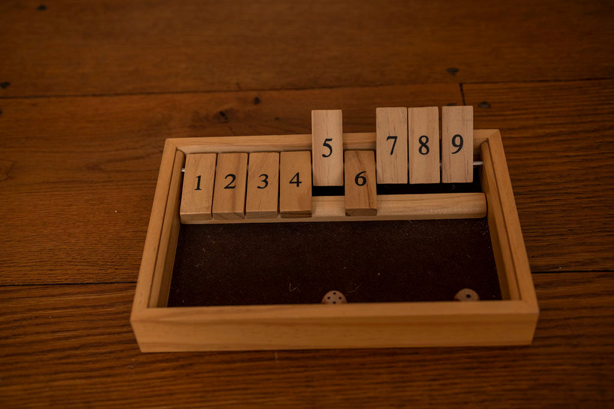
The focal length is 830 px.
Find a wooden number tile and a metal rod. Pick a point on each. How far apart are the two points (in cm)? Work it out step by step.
Wooden number tile: pixel (457, 144), depth ≈ 51.4 cm
Metal rod: pixel (476, 163), depth ≈ 52.6 cm
Gap in the image plane ≈ 1.8 cm
Depth gap = 52.6 − 51.4 = 1.2 cm
Distance = √(gap in the image plane² + depth gap²) = √(1.8² + 1.2²) = 2.2 cm
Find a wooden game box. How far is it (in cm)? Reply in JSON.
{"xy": [321, 316], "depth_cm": 46.0}
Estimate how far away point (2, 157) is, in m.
0.60
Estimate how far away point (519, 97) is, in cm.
60.8
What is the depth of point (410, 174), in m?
0.52
